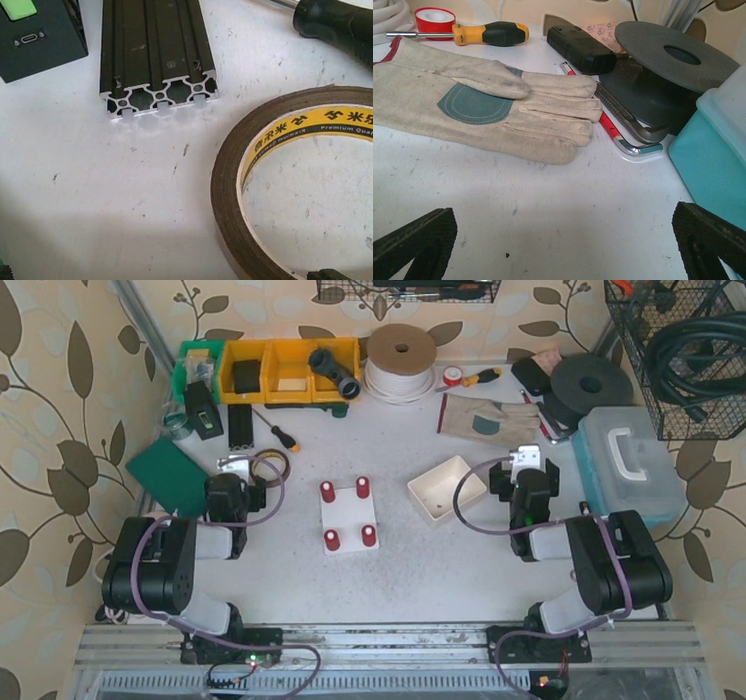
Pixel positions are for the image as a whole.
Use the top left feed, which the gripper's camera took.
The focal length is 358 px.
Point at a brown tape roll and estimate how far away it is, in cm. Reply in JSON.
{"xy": [337, 207], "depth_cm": 14.3}
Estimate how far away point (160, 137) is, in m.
0.181
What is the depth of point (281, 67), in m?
0.189
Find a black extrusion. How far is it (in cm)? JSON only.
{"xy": [152, 33], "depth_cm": 20.2}
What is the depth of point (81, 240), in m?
0.159
